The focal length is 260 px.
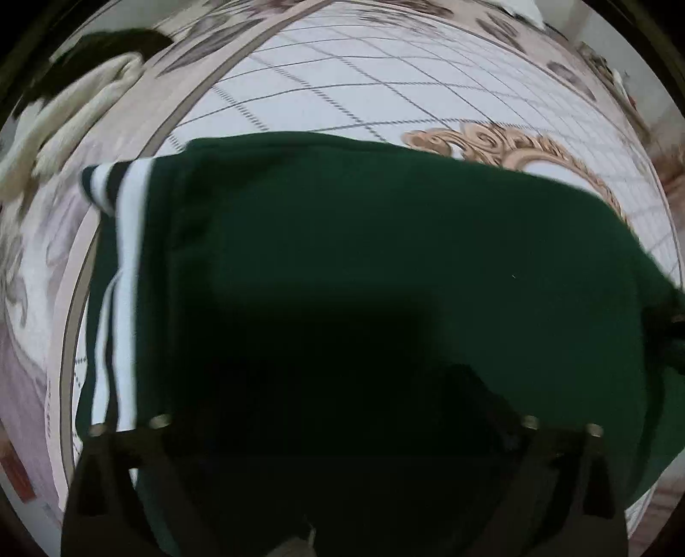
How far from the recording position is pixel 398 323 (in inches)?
4.23

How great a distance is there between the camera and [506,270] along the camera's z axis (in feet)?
0.372

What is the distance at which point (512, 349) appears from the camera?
10.7cm

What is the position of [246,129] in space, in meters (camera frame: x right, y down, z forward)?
(-0.070, -0.114, 0.152)

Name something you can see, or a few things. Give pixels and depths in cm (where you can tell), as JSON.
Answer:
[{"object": "dark green garment", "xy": [385, 266], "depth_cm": 11.1}, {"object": "bed", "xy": [325, 81], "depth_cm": 16.8}, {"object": "cream knit", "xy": [72, 115]}]

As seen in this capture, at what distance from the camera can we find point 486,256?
11.4cm

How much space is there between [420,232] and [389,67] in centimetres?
19.7

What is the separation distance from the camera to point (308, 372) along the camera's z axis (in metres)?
0.102

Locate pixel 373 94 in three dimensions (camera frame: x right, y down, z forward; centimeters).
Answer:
(2.3, -15.7, 16.6)

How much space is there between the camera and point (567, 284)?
0.112m

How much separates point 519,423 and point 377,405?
0.058 metres

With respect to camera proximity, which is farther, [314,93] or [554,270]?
[314,93]

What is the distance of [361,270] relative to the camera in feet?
0.363

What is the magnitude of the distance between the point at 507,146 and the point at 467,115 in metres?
0.042

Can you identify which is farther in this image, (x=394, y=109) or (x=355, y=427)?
(x=394, y=109)

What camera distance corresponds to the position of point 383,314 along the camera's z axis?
10.8 centimetres

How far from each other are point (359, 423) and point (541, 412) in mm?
99
